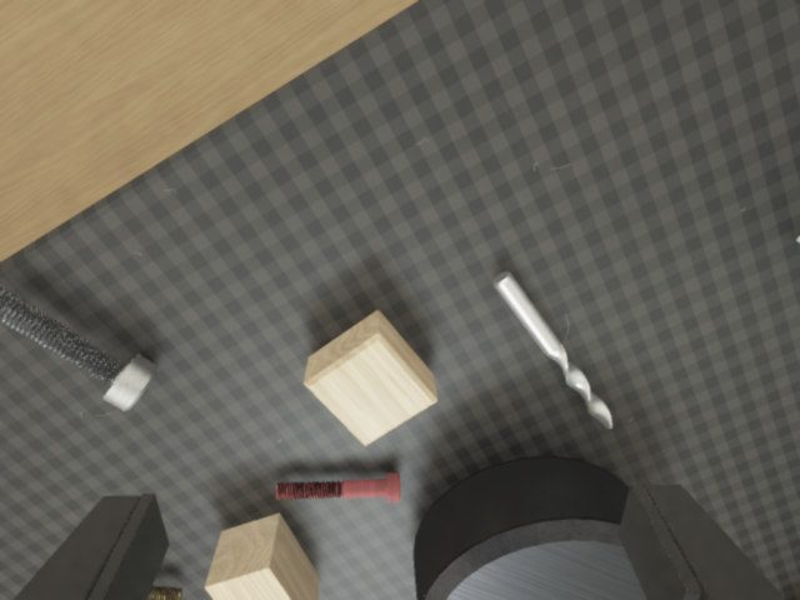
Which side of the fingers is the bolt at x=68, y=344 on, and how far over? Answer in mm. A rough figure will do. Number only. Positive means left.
+88
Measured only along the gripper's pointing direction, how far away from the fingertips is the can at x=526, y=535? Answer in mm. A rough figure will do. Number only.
34
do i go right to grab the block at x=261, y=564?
nope
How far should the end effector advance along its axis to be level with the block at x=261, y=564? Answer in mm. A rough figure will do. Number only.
44
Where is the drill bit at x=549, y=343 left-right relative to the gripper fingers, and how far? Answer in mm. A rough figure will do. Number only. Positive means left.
-46
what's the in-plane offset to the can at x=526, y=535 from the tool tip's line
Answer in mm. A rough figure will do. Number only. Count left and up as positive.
[-38, -48]
